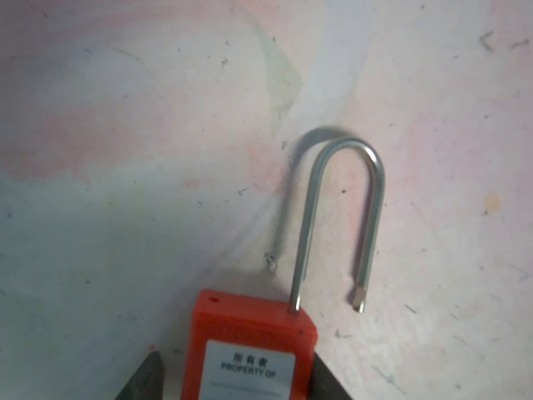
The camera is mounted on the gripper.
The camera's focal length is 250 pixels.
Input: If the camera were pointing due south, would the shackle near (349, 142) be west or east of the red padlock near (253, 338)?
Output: west
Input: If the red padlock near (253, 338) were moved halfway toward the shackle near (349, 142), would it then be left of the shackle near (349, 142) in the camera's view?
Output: yes
